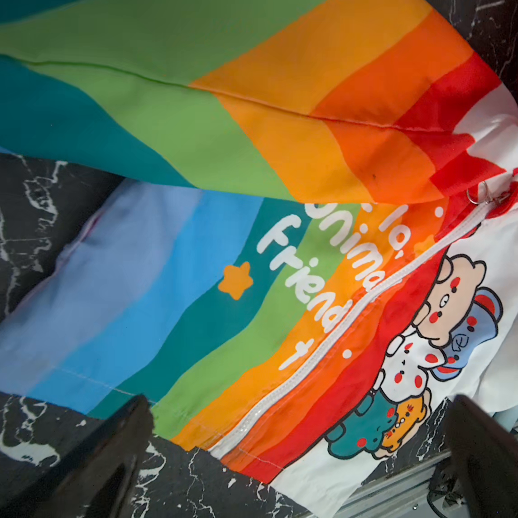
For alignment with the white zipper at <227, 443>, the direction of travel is left.
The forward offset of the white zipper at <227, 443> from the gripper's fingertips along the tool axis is 8 cm.
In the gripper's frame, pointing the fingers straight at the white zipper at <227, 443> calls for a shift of 6 cm left and 15 cm down.
